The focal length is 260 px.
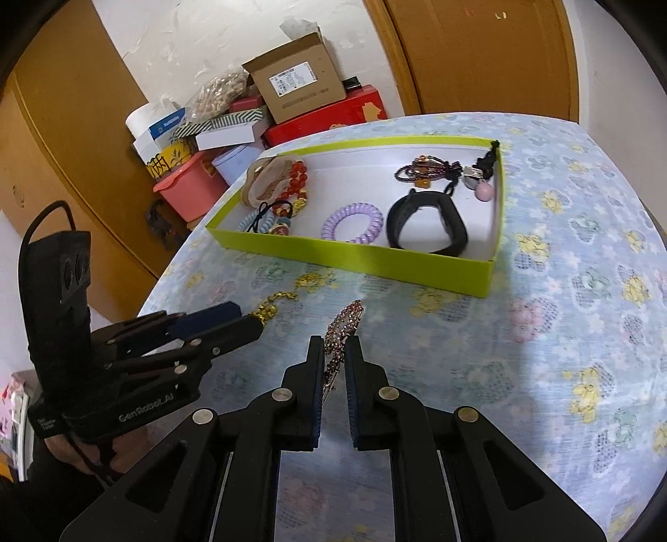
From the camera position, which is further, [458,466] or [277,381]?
[277,381]

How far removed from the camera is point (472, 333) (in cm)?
12.4

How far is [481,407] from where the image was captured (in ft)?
0.32

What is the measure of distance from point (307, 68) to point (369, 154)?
1.960 feet

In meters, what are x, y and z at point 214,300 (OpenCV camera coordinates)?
(-0.111, 0.020, 0.225)

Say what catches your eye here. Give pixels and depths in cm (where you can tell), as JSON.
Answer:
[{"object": "counter", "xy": [563, 334]}, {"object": "pink hair clip", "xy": [344, 329]}, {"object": "green tray", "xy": [375, 261], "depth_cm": 15.7}]

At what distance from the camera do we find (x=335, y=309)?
16.9cm

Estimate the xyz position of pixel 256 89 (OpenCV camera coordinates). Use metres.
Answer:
(-0.243, -0.607, 0.626)

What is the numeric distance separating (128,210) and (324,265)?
855 millimetres

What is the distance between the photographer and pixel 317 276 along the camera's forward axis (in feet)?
0.64

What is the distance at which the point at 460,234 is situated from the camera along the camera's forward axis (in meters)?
0.15

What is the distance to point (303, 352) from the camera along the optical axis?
157 millimetres

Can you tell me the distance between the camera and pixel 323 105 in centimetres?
67.4

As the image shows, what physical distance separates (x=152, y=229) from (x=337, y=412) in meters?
0.93

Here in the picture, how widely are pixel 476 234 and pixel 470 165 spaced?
0.09 metres

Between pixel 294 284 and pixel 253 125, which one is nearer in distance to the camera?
pixel 294 284

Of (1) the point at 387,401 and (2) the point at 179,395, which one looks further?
(2) the point at 179,395

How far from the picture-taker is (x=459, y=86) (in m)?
0.65
